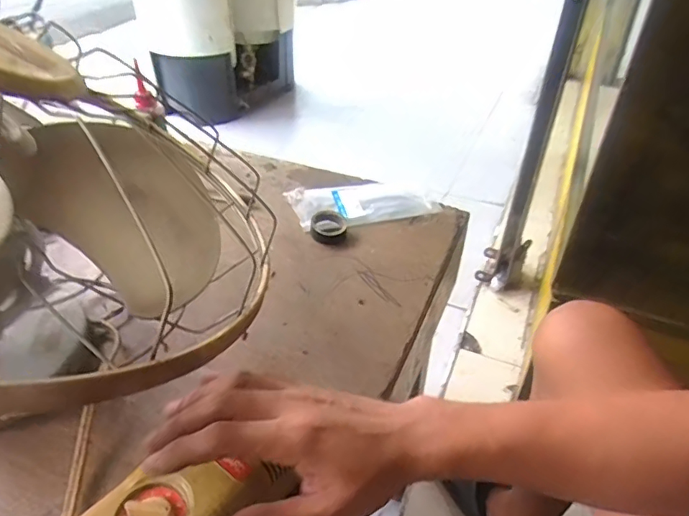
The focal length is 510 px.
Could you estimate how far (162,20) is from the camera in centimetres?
217.8

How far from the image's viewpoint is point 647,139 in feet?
1.995

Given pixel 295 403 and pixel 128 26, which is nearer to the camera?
pixel 295 403

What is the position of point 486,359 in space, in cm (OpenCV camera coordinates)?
(31.1, 22.3, 111.0)

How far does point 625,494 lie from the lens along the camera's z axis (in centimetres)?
34.0

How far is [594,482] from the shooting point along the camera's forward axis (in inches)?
13.42

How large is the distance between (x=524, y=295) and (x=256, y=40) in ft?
6.486

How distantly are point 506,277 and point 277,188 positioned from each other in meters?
0.761

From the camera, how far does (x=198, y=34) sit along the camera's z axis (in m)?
2.180

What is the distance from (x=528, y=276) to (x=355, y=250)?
84.1 centimetres

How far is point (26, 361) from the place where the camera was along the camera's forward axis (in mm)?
433

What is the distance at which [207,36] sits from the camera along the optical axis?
2217 millimetres

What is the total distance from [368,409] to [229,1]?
2325 millimetres

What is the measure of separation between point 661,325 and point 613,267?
0.117 meters

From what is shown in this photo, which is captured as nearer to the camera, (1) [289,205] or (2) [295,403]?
(2) [295,403]

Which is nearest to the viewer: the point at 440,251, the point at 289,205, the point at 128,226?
the point at 128,226

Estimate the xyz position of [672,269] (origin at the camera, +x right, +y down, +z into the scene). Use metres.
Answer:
(0.432, 0.016, 0.668)

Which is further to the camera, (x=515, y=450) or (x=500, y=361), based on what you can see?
(x=500, y=361)

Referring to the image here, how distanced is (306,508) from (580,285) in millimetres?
599

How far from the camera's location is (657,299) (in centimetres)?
70.1

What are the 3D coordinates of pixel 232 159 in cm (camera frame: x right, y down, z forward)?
(-17.1, -15.0, 77.4)

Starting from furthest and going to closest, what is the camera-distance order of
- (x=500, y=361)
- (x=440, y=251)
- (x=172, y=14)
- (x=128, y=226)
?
(x=172, y=14) → (x=500, y=361) → (x=440, y=251) → (x=128, y=226)

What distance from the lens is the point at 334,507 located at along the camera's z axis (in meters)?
0.287
